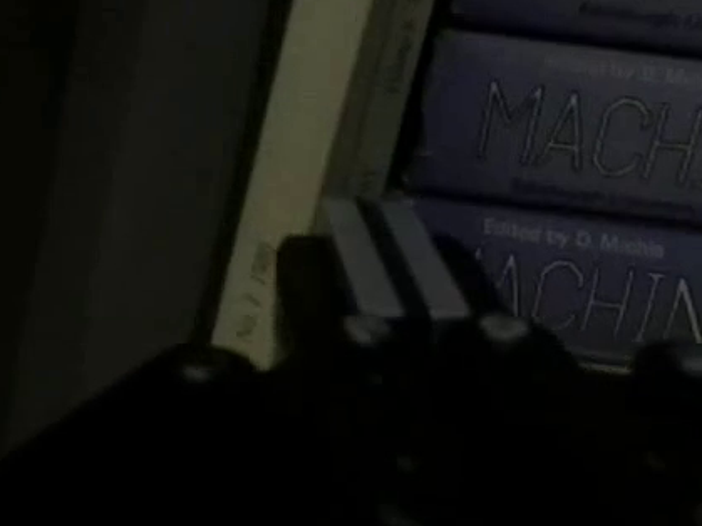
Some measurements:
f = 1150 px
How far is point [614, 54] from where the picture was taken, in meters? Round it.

Approximately 0.26 m.

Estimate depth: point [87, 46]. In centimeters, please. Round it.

About 41 cm from the camera.

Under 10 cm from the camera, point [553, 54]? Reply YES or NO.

NO

